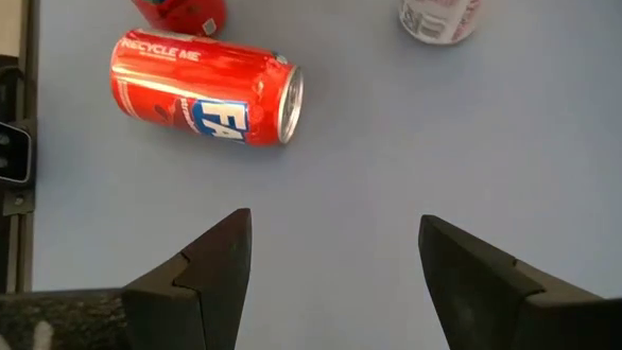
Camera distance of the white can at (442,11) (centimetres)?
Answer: 25 cm
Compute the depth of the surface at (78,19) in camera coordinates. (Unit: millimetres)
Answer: 320 mm
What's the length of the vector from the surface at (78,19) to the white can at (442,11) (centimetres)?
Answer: 33 cm
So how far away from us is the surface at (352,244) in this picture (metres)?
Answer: 0.24 m
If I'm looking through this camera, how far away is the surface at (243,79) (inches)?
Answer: 8 in
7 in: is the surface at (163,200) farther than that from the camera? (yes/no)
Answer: yes
